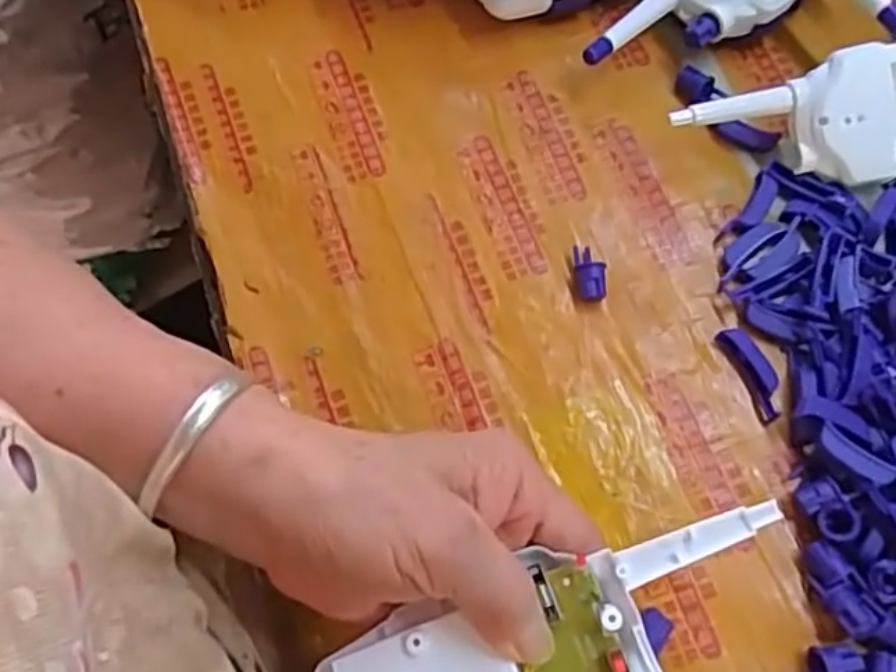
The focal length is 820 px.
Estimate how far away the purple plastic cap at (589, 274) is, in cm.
37.5
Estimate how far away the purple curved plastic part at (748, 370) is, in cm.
35.8
